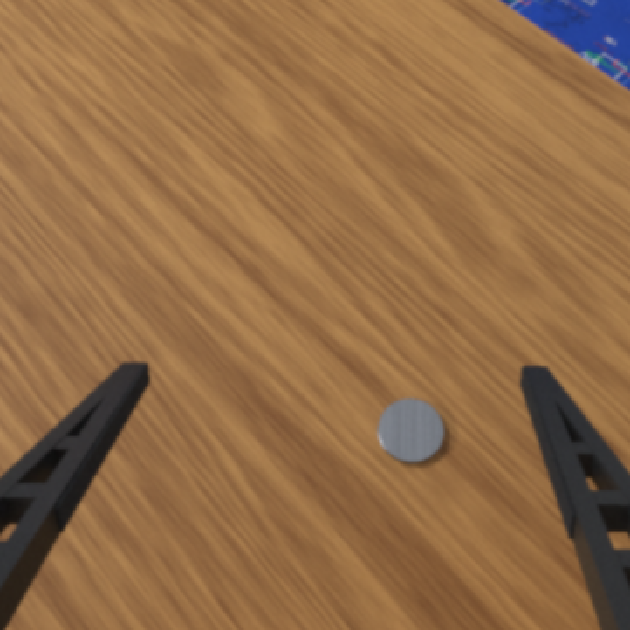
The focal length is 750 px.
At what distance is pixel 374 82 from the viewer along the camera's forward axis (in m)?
0.275

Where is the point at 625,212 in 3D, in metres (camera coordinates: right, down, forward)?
(0.107, -0.035, 0.247)

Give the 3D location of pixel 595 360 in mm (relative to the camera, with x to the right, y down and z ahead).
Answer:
(86, 14, 223)

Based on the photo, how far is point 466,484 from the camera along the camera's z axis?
0.208 metres

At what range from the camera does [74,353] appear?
0.755 feet

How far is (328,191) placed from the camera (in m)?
0.254

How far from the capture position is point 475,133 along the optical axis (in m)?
0.263

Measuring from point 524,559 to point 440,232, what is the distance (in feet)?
0.341

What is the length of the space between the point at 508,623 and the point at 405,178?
0.142m

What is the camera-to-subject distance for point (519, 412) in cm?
21.7

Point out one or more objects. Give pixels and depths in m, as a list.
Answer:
- coin (410, 431): 0.213 m

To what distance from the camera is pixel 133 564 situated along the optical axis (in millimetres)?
203

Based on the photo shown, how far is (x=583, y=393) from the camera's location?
0.219 m
